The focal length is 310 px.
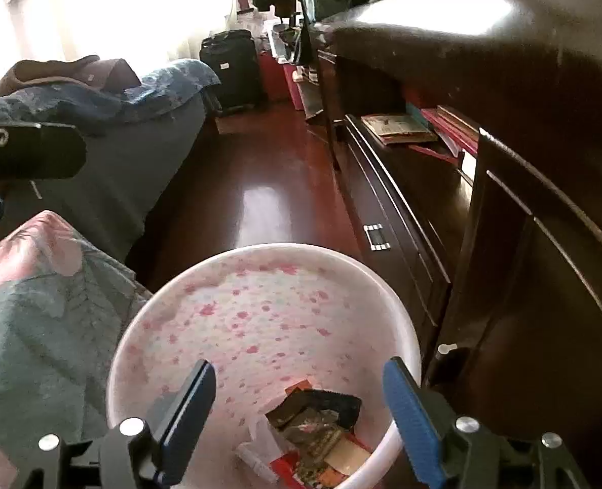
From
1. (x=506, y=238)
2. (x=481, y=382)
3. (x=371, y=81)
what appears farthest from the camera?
(x=371, y=81)

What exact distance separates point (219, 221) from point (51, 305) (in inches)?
38.78

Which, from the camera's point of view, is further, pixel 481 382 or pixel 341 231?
pixel 341 231

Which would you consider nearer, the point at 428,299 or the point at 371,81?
the point at 428,299

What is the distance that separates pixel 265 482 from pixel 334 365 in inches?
6.62

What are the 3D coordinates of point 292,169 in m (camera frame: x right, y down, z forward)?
(-0.039, -0.351, 1.429)

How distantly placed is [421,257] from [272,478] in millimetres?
312

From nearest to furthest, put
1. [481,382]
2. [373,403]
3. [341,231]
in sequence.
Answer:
[481,382], [373,403], [341,231]

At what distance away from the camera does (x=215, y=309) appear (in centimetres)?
28.1

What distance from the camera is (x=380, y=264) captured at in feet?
1.920

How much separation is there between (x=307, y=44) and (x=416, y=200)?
126.6 cm

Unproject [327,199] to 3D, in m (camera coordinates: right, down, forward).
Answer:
(0.100, -0.170, 1.173)

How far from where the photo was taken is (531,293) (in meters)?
0.140

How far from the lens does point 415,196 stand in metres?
0.414

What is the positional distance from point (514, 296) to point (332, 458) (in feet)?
0.870

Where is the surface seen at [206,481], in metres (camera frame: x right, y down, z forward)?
(-0.086, 0.207, 0.208)

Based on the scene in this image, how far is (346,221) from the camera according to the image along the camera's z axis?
1049 millimetres

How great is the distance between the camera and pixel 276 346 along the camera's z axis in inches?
13.35

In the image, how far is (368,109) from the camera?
710 mm

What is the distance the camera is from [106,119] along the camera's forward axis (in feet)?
2.299

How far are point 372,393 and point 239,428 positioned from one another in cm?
17.7

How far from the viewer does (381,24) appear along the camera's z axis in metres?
0.271

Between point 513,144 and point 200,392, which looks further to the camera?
point 513,144
